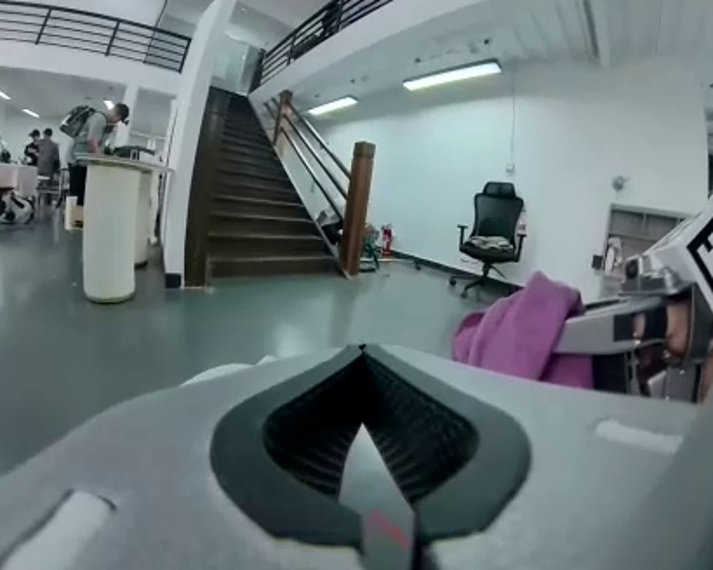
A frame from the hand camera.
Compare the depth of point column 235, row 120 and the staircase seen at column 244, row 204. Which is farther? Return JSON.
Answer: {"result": "point column 235, row 120"}
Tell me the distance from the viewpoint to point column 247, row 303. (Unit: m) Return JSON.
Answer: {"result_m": 1.602}
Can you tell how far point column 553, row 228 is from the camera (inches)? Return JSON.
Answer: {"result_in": 84.1}
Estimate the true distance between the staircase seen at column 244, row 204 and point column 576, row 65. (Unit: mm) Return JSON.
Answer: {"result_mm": 3712}
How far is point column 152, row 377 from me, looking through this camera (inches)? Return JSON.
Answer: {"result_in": 32.1}
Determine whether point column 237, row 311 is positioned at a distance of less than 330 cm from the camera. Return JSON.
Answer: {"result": true}
